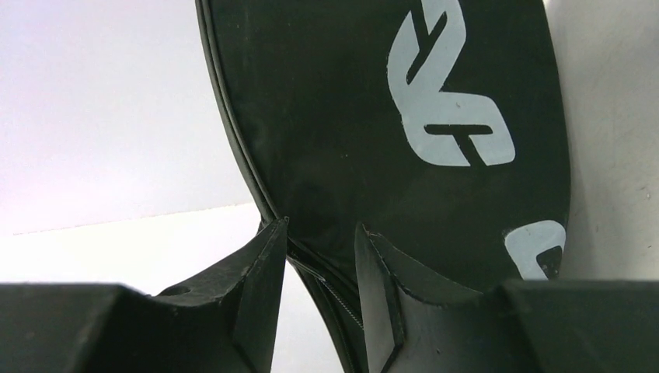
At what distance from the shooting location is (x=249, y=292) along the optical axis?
0.076 m

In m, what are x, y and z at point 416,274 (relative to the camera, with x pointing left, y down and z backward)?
(-0.023, 0.023, -0.085)

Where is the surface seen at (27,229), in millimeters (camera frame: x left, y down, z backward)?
(747, 110, -831)

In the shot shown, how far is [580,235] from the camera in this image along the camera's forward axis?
0.731ft

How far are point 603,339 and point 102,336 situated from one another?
4.6cm

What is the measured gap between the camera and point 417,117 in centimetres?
19.1

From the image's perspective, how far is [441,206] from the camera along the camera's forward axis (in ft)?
0.629

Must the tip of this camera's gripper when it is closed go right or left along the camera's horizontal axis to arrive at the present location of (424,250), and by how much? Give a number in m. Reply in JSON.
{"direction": "right", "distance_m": 0.057}

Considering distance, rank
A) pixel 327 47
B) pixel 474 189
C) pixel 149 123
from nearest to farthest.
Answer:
pixel 327 47 → pixel 474 189 → pixel 149 123

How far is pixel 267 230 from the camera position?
4.99 inches

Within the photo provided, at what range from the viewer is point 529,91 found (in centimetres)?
21.4

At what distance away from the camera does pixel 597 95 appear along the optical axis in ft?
0.670

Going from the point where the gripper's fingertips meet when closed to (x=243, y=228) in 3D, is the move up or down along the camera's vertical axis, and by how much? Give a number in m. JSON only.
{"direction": "down", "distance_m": 0.095}

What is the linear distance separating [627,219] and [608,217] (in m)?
0.011

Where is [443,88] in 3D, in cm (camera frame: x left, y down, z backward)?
(-6.8, -5.7, -19.5)

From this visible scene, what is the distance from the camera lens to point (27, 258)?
79.2cm

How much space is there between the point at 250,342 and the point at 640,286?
0.070 m

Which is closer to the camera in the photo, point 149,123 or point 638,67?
point 638,67

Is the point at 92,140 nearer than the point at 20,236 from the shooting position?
Yes

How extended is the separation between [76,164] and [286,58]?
74.7cm

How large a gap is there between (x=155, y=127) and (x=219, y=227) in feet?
1.022

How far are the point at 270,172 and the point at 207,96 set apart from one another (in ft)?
1.807

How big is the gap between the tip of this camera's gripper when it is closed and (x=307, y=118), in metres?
0.056

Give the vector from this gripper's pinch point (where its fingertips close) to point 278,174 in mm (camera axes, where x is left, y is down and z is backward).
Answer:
(20, -23, -9)

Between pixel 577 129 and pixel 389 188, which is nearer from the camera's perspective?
pixel 389 188

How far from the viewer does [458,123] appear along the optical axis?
0.197 metres

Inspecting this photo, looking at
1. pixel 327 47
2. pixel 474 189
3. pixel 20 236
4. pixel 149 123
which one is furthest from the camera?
pixel 20 236
